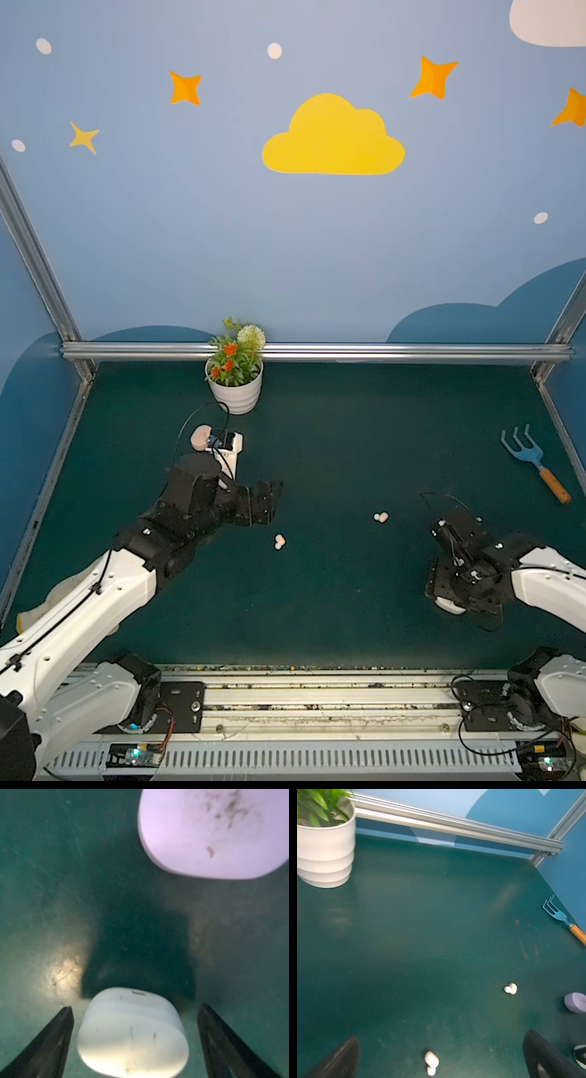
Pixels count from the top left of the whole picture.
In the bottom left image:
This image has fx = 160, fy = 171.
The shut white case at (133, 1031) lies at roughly 3 inches from the camera.
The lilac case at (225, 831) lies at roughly 2 inches from the camera.
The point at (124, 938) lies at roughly 4 inches from the camera.
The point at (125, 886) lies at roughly 3 inches from the camera.
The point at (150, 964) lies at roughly 4 inches from the camera.
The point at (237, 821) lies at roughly 2 inches from the camera.
